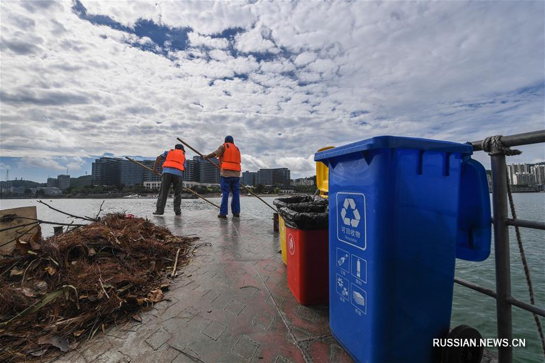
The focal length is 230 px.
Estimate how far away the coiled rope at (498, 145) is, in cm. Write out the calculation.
Endpoints: (481, 149), (520, 150)
Real size: about 25.5 cm
Size in the image = sqrt((520 - 481)^2 + (150 - 149)^2) = 39 px
Distance = focal length * real size / size in the image = 230 * 25.5 / 39 = 150.4 cm
